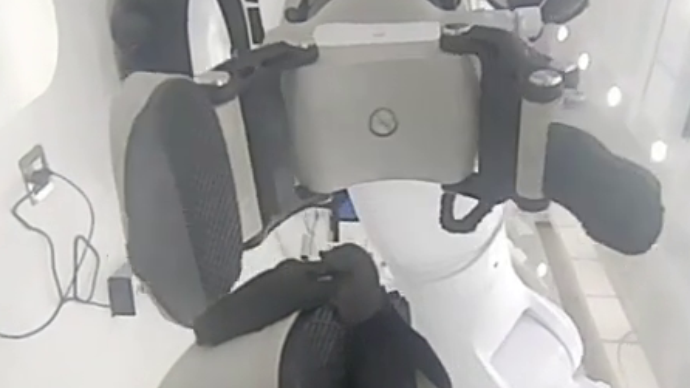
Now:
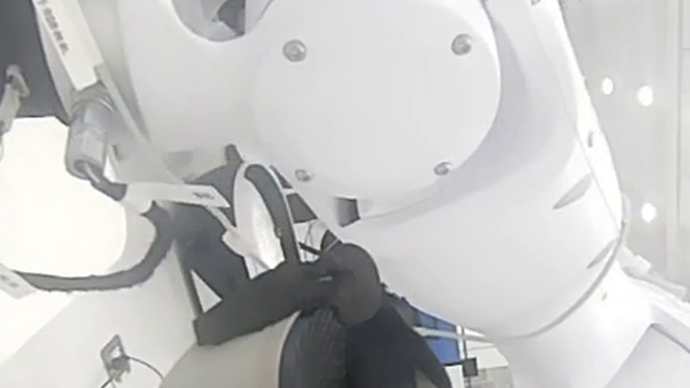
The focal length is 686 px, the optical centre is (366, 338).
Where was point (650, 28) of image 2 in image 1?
out of view
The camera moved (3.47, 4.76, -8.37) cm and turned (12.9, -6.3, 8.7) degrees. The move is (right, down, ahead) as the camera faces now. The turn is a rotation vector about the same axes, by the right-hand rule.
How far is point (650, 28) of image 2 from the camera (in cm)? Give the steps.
Same point in image 1: out of view, so can't triangulate
Depth by eye ≈ 637.4 cm
